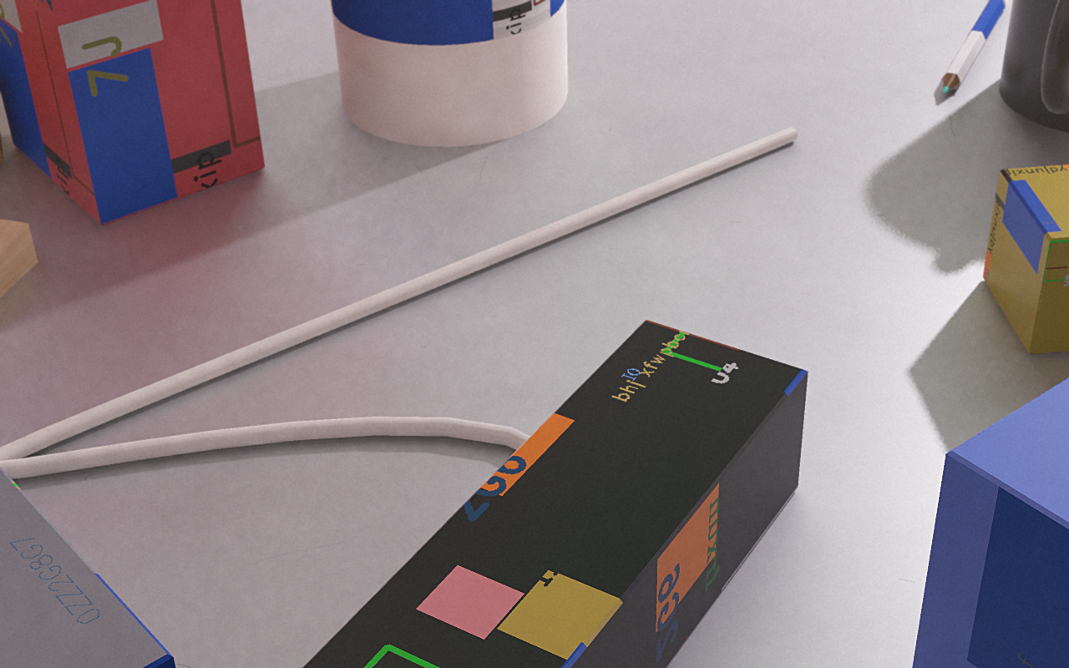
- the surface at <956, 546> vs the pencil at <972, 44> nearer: the surface at <956, 546>
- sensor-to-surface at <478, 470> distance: 416 mm
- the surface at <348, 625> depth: 316 mm
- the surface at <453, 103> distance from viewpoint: 559 mm
